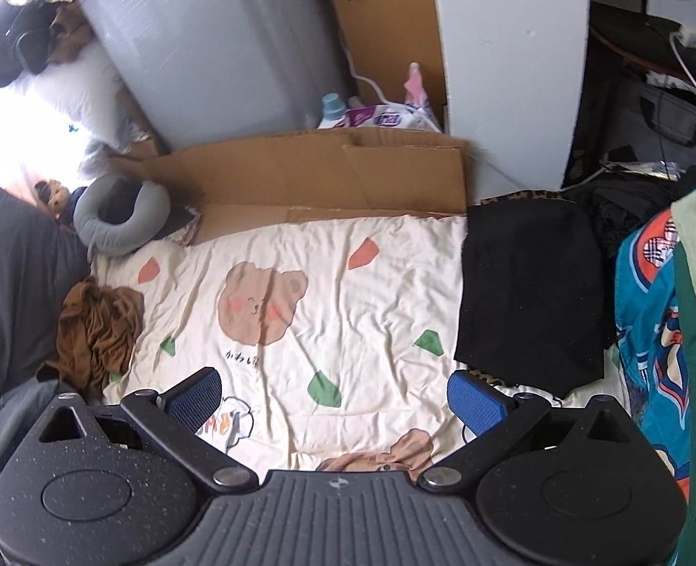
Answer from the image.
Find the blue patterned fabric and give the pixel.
(648, 308)
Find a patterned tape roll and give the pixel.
Not in this picture
